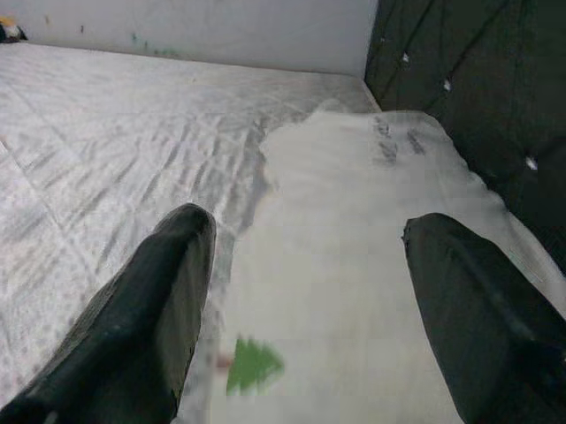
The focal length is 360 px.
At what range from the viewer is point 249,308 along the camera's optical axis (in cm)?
30.7

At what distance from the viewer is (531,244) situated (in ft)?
1.141

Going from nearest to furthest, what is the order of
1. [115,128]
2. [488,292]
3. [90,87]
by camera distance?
[488,292], [115,128], [90,87]

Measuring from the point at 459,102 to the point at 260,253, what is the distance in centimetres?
46.2

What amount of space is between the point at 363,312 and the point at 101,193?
1.685 ft

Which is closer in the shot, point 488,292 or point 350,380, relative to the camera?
point 488,292

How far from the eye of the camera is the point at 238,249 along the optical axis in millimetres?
391

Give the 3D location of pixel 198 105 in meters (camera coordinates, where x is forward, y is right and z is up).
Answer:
(0.987, -0.225, 0.280)

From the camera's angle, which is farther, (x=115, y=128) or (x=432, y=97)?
(x=115, y=128)

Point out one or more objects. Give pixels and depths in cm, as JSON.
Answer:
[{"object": "pillow", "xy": [354, 230], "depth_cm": 32.9}, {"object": "small green tree", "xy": [252, 364], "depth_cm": 26.7}]

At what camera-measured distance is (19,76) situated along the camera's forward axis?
3.457 ft

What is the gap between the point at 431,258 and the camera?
0.293 ft

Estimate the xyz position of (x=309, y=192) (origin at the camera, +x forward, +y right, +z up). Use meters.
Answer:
(0.395, 0.030, 0.018)

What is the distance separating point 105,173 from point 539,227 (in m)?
0.671

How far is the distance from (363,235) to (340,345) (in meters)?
0.105

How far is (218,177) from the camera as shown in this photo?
69.2 cm

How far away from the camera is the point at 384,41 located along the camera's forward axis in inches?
43.25

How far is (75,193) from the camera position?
606 mm
